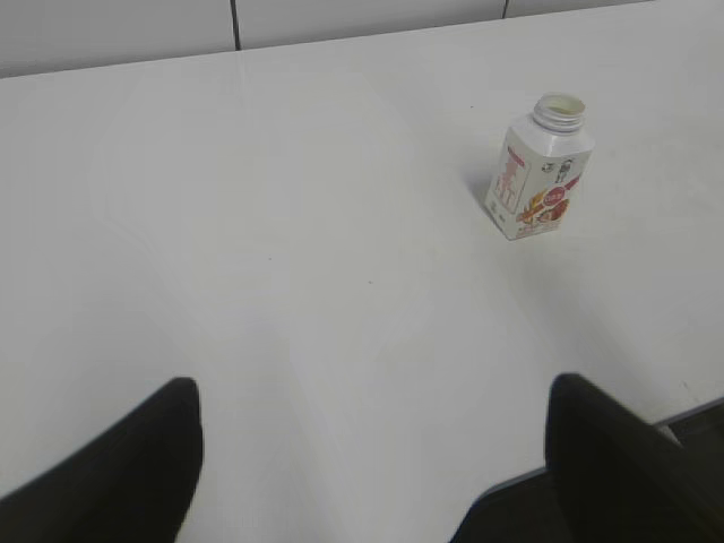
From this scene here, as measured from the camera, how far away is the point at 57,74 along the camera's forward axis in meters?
0.560

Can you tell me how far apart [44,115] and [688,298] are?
544mm

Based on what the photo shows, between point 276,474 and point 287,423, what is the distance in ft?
0.091

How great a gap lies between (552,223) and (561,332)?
8.9cm

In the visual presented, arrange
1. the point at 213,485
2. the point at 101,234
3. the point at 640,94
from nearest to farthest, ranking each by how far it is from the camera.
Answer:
the point at 213,485
the point at 101,234
the point at 640,94

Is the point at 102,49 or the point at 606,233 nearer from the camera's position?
the point at 606,233

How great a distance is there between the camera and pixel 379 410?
31.1 centimetres

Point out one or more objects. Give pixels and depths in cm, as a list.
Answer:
- yili changqing bottle (540, 170): 35.9 cm

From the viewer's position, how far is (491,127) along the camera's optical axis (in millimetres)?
510

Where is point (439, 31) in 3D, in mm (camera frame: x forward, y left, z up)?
(645, -86, 260)

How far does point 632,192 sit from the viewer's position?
0.450 metres

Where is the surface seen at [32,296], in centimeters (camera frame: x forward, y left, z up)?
(36.1, 21.5, -2.6)

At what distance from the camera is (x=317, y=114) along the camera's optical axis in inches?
20.40

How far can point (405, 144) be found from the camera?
48.9 cm

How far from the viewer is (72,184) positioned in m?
0.438

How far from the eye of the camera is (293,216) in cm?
41.9

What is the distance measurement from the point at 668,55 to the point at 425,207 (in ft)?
1.304

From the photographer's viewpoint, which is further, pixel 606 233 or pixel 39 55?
pixel 39 55
